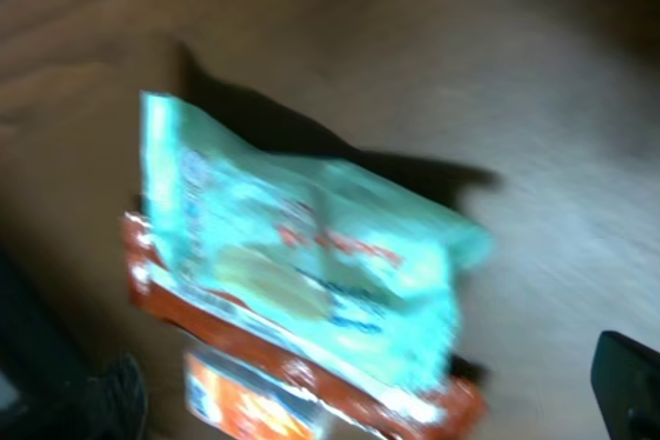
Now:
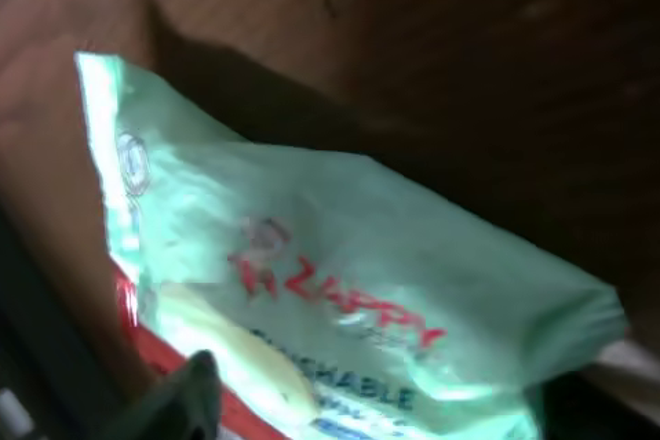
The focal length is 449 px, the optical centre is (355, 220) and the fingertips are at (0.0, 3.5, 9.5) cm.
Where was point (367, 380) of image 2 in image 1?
[363, 290]
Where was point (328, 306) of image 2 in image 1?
[338, 250]
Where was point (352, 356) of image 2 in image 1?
[353, 278]
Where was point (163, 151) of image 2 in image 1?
[224, 162]
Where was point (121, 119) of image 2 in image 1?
[184, 140]
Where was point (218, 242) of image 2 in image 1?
[266, 218]
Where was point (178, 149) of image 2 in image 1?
[234, 161]
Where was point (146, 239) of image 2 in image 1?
[205, 220]
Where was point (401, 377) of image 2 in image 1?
[382, 287]
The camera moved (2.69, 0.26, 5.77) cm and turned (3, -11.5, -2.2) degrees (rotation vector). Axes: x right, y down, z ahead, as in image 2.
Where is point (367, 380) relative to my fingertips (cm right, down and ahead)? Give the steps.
In image 1: (363, 290)
Lens distortion: small
Without the rotation = (363, 290) rotated by (-3, 11.5, 2.2) degrees = (452, 318)
Parallax in x = 452 − 367 = 85 px
Pixels from centre = 452 − 355 = 97 px
Depth = (focal length × move right − pixels from centre × move ahead) / parallax = (449 × 2.69 − 97 × 5.77) / 85 = (1207.81 − 559.69) / 85 = 648.12 / 85 = 7.6 cm
Right of the camera = (x − centre x) × depth / focal length = (367 − 355) × 7.6 / 449 = 0.2 cm
Down from the camera = (y − centre y) × depth / focal length = (380 − 220) × 7.6 / 449 = 2.7 cm
From the fingertips = (right, down, depth) − fingertips = (0.2, 2.7, 7.6) − (0.0, 3.5, 9.5) = (0.2, -0.8, -1.9) cm
Is that point where the fingertips would close? maybe
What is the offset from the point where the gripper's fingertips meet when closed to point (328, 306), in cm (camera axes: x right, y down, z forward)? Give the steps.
In image 1: (338, 250)
Lens distortion: small
Without the rotation = (338, 250) rotated by (-3, 11.5, 2.2) degrees = (427, 275)
Parallax in x = 427 − 328 = 99 px
Pixels from centre = 427 − 355 = 72 px
Depth = (focal length × move right − pixels from centre × move ahead) / parallax = (449 × 2.69 − 72 × 5.77) / 99 = (1207.81 − 415.44) / 99 = 792.37 / 99 = 8.0 cm
Right of the camera = (x − centre x) × depth / focal length = (328 − 355) × 8.0 / 449 = -0.5 cm
Down from the camera = (y − centre y) × depth / focal length = (306 − 220) × 8.0 / 449 = 1.5 cm
From the fingertips = (right, down, depth) − fingertips = (-0.5, 1.5, 8.0) − (0.0, 3.5, 9.5) = (-0.5, -2.0, -1.5) cm
Is that point where the fingertips would close? no
